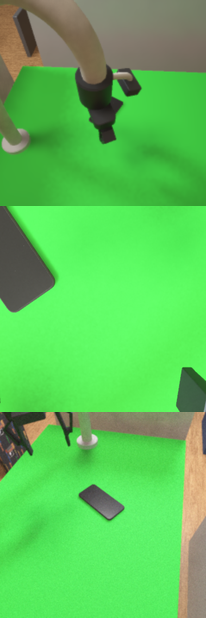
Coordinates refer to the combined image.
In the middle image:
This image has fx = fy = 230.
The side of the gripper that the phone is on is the left.
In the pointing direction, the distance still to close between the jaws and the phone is seven inches.
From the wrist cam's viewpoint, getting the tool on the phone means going up.
